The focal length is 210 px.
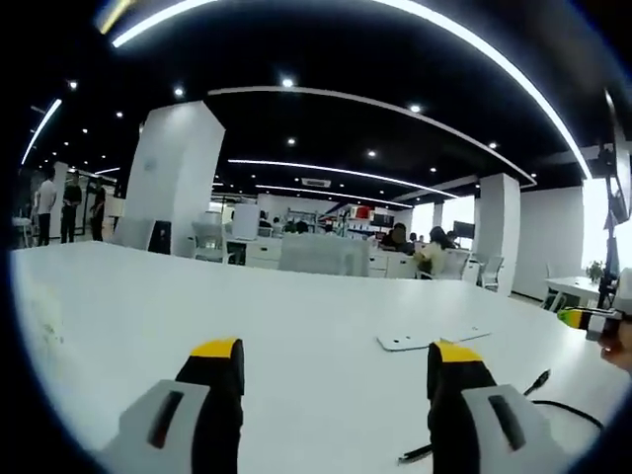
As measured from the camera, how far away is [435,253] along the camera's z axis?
2170 millimetres

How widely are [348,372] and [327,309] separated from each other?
247 mm

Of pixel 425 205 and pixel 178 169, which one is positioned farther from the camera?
pixel 425 205

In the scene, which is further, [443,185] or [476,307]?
[443,185]

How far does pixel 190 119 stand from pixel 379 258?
3015 mm

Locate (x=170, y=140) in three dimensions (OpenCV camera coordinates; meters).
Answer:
(-2.110, -1.324, 1.839)

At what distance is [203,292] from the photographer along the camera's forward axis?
463mm

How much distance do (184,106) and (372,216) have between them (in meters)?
4.583

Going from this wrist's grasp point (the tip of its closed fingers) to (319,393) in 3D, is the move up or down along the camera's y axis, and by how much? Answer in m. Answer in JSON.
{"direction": "down", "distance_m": 0.132}

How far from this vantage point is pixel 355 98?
2.196 m

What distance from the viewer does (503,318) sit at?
1.424ft

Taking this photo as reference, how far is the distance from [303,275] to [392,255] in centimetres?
177.0

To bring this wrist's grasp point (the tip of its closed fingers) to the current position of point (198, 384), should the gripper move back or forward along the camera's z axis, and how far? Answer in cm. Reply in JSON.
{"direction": "back", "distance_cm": 6.6}

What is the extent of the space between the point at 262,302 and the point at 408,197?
554.8 cm

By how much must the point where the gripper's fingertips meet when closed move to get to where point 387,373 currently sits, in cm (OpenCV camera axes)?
(8.2, 13.9, 12.7)

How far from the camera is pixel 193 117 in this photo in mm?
1876

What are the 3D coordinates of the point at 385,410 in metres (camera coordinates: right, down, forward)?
(0.061, 0.192, 0.175)

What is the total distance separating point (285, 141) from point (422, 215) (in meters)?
4.098

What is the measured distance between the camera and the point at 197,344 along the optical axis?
246mm

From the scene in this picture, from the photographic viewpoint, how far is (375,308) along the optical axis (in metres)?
0.533

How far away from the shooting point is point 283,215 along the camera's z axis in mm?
5141

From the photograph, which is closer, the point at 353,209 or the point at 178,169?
the point at 178,169

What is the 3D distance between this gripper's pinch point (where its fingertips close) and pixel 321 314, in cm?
35.9

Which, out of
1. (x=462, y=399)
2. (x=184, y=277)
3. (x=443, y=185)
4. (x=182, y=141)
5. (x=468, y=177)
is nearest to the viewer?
(x=462, y=399)

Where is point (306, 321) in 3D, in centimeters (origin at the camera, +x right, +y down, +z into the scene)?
(-5.5, 16.7, 41.7)

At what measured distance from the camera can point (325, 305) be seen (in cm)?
52.4

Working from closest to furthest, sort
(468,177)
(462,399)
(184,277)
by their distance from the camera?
(462,399)
(184,277)
(468,177)
